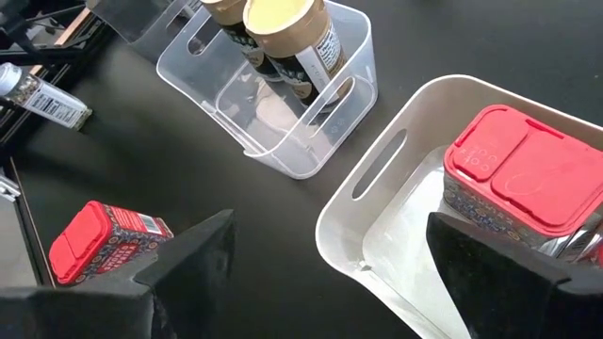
### When you look at this photo, can you tell me which of the two, the white tray at (350,201) or the spot at pixel (317,176), is positioned farther away from the camera that took it?
the spot at pixel (317,176)

### Does the red packet at (528,174) lie farther from the camera than the spot at pixel (79,267)? (yes/no)
no

### How far back from the lens is the spot at pixel (283,201)? Give it in cm. Round it.
29 cm

